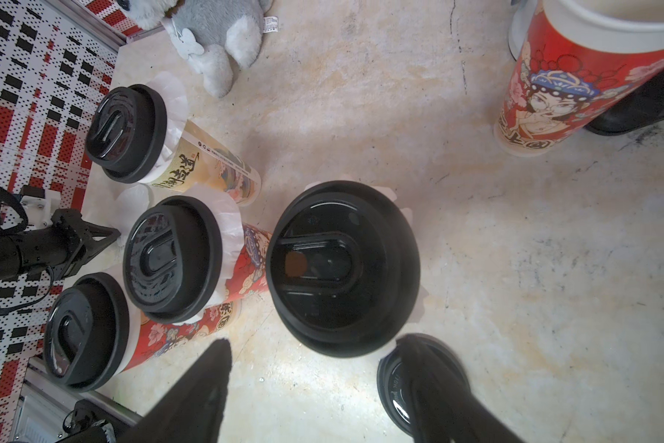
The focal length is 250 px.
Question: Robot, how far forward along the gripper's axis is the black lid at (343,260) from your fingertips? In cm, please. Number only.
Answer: 4.3

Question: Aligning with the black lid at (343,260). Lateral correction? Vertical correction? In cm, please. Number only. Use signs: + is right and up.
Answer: [+1.5, +1.2]

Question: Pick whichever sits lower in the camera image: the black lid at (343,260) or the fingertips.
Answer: the fingertips

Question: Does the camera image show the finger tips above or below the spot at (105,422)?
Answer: above

